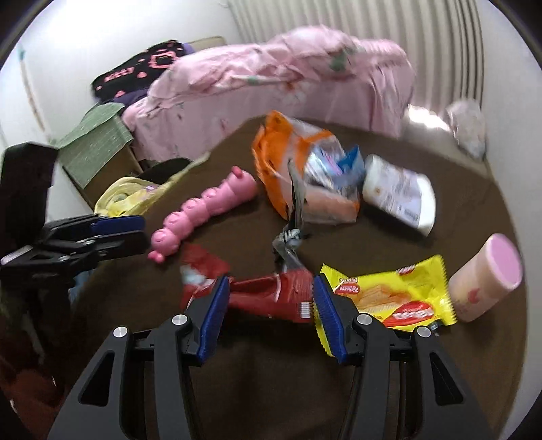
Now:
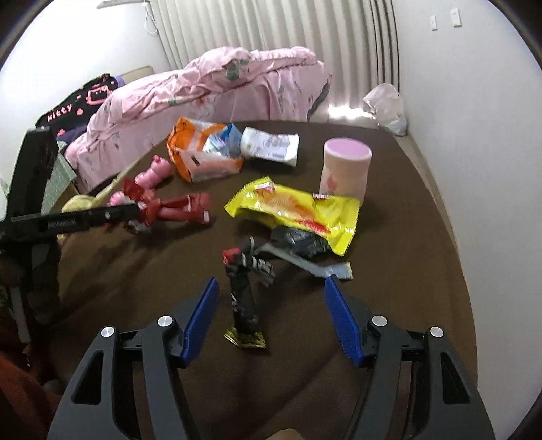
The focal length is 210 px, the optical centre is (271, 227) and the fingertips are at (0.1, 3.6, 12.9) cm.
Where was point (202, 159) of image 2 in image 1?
[308, 194]
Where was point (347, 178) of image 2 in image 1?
[493, 301]
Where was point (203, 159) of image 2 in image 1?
[310, 194]
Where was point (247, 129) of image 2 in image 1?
[375, 159]
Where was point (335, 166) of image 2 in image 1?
[488, 283]
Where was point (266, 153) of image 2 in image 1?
[397, 207]
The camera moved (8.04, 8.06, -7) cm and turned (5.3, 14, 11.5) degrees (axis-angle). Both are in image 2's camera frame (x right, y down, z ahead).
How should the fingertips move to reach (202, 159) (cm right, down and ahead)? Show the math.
In image 1: (308, 194)
Lens distortion: too large to triangulate
Estimated depth ~ 26.5 cm
Right of the camera ~ -9.4 cm
Down from the camera ~ -9.2 cm
From the fingertips = (right, down, depth) - fingertips = (-9.4, -9.2, 26.5) - (0.1, 3.6, 12.9) = (-9.5, -12.8, 13.6) cm
Between the fingers? no
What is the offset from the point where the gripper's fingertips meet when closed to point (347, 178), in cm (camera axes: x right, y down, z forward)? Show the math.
In image 1: (493, 301)
Lens distortion: too large to triangulate
Estimated depth ~ 19.3 cm
Right of the camera ~ 7.4 cm
Down from the camera ~ -4.8 cm
From the fingertips = (right, down, depth) - fingertips = (7.4, -4.8, 19.3) - (0.1, 3.6, 12.9) = (7.3, -8.4, 6.4) cm
Between the fingers? no
